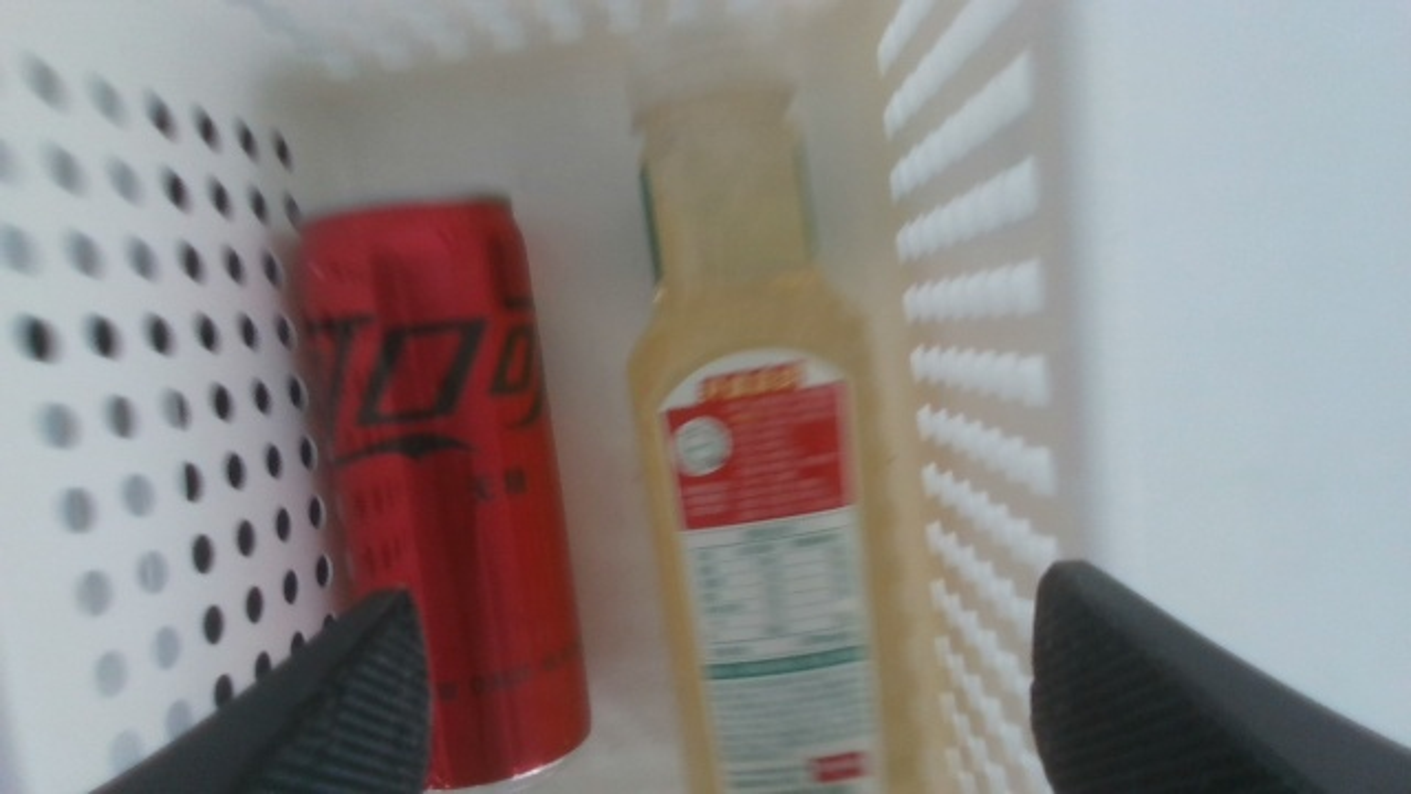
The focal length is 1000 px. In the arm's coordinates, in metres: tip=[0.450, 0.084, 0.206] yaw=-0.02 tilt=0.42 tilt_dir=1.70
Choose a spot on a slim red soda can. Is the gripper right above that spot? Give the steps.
Slim red soda can: pixel (453, 473)
Where the gripper would land: (764, 547)
Offset right in the picture ≈ -0.068 m
Offset up in the picture ≈ 0.019 m
Picture right, in the arm's axes = (cos(yaw), sin(yaw)) = (cos(-0.02), sin(-0.02)) = (1.000, -0.020)
Picture up, in the arm's axes = (-sin(yaw), cos(yaw)) = (0.020, 1.000)
Move = offset right * picture right + offset up * picture up = -0.068 * (1.000, -0.020) + 0.019 * (0.020, 1.000) = (-0.068, 0.020) m
Target = tip + move = (0.450, 0.084) + (-0.068, 0.020) = (0.382, 0.104) m
Distance to move = sqrt((-0.068)^2 + 0.020^2) = 0.071 m
Lined up (within 0.02 m)? 0.071 >= 0.02, so no
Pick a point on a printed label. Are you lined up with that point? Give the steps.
Printed label: pixel (772, 486)
Where the gripper would land: (764, 547)
Offset right in the picture ≈ 0.003 m
Offset up in the picture ≈ 0.013 m
Picture right, in the arm's axes = (cos(yaw), sin(yaw)) = (cos(-0.02), sin(-0.02)) = (1.000, -0.020)
Picture up, in the arm's axes = (-sin(yaw), cos(yaw)) = (0.020, 1.000)
Move = offset right * picture right + offset up * picture up = 0.003 * (1.000, -0.020) + 0.013 * (0.020, 1.000) = (0.003, 0.013) m
Target = tip + move = (0.450, 0.084) + (0.003, 0.013) = (0.453, 0.097) m
Distance to move = sqrt(0.003^2 + 0.013^2) = 0.013 m
Lined up (within 0.02 m)? 0.013 < 0.02, so yes
